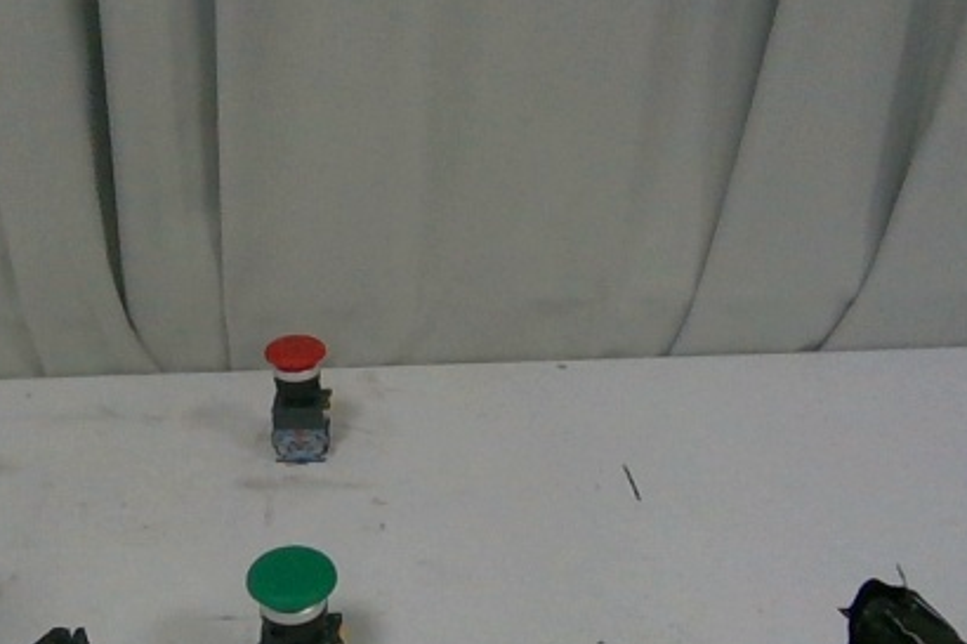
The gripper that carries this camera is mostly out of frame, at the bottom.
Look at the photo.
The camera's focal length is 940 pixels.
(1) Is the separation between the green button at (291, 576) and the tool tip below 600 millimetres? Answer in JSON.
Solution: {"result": true}
